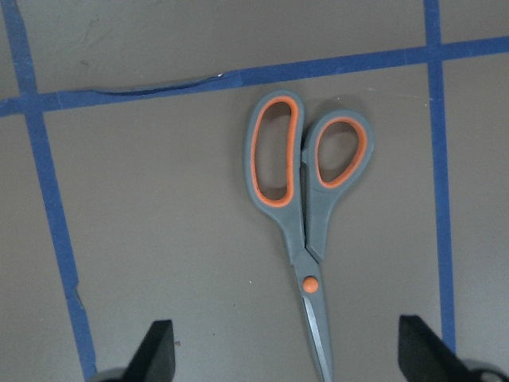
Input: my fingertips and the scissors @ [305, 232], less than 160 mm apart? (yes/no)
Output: Yes.
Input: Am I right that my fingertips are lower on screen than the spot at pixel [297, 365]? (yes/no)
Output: No.
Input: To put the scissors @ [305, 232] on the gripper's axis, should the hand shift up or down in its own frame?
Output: Up.
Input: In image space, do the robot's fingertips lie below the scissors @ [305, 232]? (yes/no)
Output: Yes.
